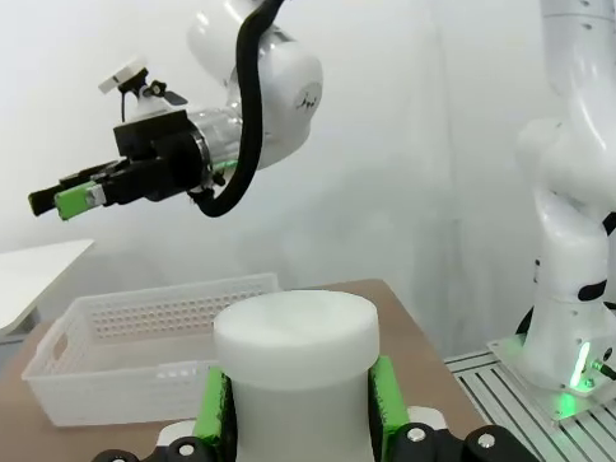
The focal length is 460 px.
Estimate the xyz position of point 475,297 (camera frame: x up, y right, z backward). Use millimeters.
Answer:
(-221, 576, -1505)

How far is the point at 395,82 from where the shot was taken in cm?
128.5

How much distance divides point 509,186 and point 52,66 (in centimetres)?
144.1

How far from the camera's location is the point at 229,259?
137.1cm

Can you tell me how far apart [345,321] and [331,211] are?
1.237m

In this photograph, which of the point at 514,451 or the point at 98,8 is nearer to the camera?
the point at 514,451

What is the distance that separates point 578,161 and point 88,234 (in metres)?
1.273

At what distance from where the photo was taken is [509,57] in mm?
1296

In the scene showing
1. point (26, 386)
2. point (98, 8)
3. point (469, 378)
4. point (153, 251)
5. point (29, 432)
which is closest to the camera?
point (29, 432)

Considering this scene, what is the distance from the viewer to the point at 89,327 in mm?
573

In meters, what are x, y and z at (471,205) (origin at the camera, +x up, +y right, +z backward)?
(0.085, 0.524, -1.419)

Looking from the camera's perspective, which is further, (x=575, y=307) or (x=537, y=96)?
(x=537, y=96)

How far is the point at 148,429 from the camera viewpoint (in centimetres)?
40.7

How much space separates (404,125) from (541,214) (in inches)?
29.64

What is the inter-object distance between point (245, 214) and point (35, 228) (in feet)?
2.186

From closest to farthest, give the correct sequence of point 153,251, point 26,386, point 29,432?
point 29,432 < point 26,386 < point 153,251

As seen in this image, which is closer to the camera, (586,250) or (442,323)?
(586,250)

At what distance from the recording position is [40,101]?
114.1 centimetres

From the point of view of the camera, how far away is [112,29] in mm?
1098

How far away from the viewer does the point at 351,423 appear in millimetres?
133

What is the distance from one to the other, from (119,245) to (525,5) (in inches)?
58.24

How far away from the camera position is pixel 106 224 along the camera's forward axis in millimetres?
1291

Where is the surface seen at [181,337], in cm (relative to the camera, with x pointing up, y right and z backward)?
(-14.3, -17.0, -59.3)
